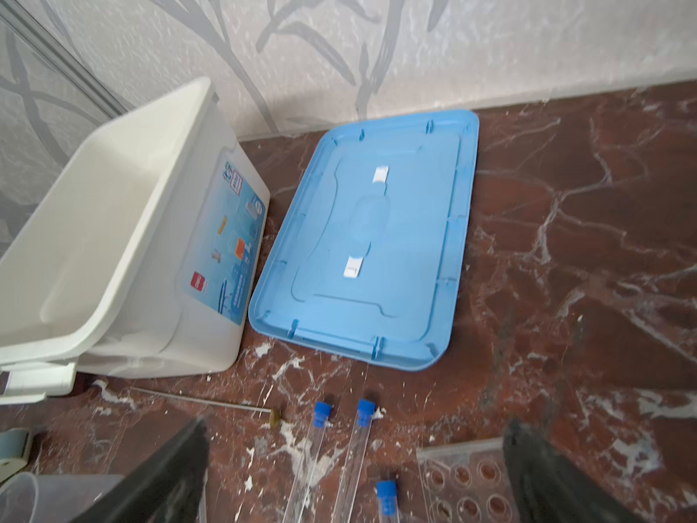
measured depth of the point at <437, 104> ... 19 inches.
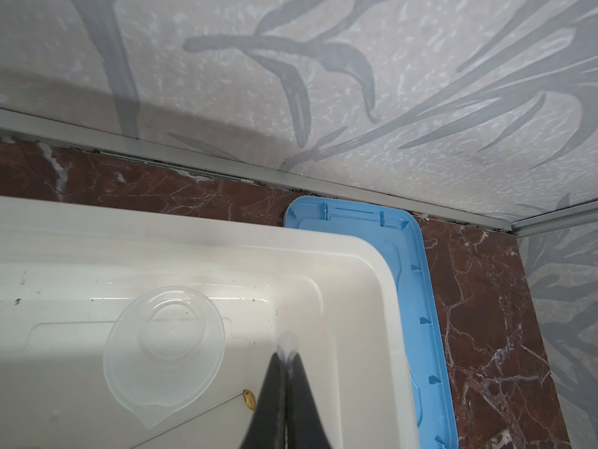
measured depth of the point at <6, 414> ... 7 inches.
